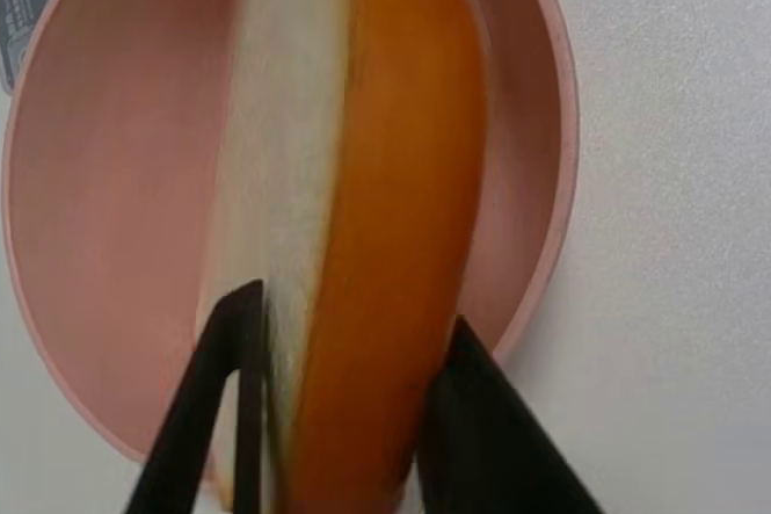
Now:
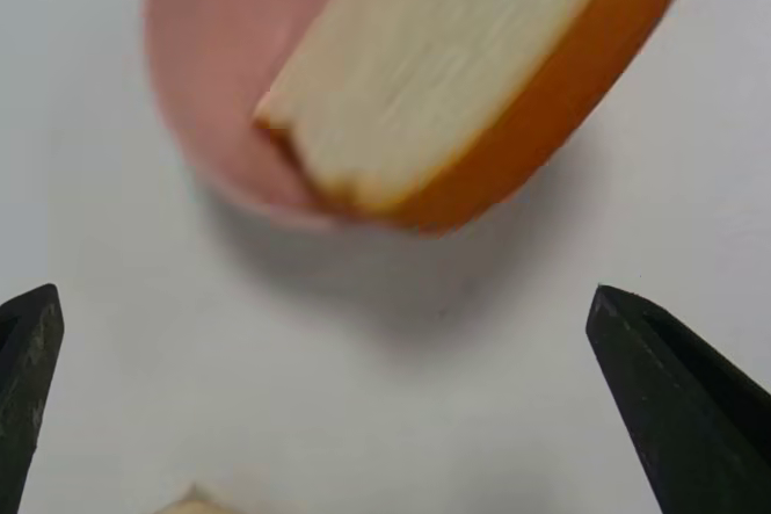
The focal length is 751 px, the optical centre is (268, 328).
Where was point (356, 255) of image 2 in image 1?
hidden
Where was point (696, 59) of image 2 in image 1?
[691, 197]
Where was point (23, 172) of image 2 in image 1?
out of view
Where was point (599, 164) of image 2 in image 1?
[592, 334]
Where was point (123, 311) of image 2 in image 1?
out of view
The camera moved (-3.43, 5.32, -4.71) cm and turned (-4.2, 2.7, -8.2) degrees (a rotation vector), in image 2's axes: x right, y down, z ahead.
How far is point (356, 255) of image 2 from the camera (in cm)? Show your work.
Same point in image 1: hidden, so can't triangulate
Estimated depth ≈ 28.9 cm
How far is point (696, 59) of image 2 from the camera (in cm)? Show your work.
Same point in image 1: (691, 197)
Lens distortion: small
With the camera's turn undone = (691, 197) rotated by (4.2, -2.7, 8.2) degrees = (668, 203)
Disparity in y = 203 - 59 = 144 px
Pixels from centre = 203 - 328 = -125 px
Depth = (focal length · move down - pixels from centre · move ahead) / disparity = (751 · 5.32 - (-125) · (-4.71)) / 144 = (3995.32 - 588.75) / 144 = 3406.57 / 144 = 23.7 cm
